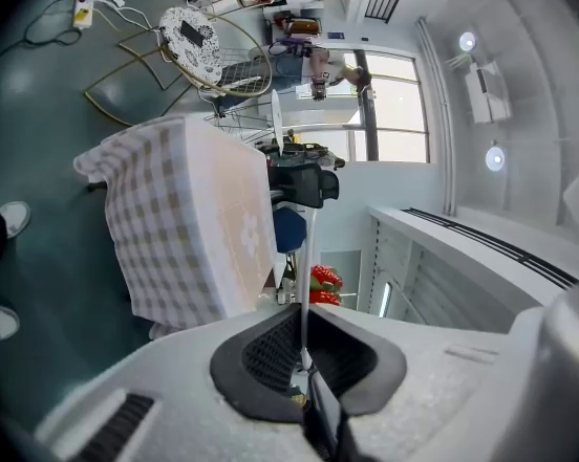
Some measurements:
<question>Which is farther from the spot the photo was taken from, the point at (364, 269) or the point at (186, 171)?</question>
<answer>point at (364, 269)</answer>
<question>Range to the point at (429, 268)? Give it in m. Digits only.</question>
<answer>1.86</answer>
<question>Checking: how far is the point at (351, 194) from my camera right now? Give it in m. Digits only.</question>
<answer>3.84</answer>
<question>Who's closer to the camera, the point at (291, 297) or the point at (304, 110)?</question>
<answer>point at (304, 110)</answer>
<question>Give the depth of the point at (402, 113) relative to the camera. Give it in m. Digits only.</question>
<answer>3.18</answer>
